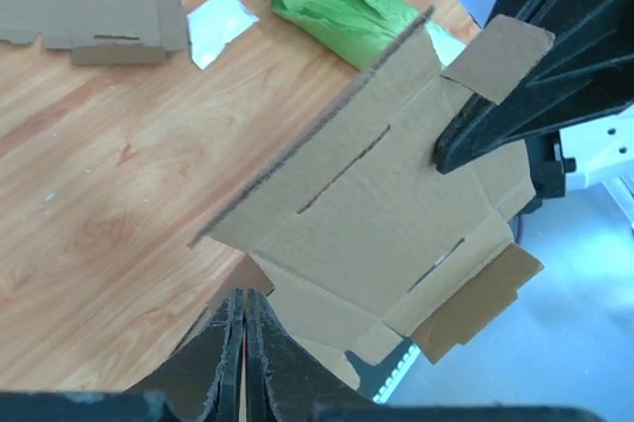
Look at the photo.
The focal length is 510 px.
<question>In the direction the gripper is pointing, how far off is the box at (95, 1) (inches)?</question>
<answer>Roughly 14.5in ahead of the tips.</answer>
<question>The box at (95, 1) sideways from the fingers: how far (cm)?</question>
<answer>My estimate is 13.7cm to the left.</answer>
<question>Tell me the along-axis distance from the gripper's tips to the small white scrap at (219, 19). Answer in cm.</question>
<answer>Around 41.1cm to go.</answer>
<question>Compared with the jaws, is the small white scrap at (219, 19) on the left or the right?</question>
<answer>Left!</answer>
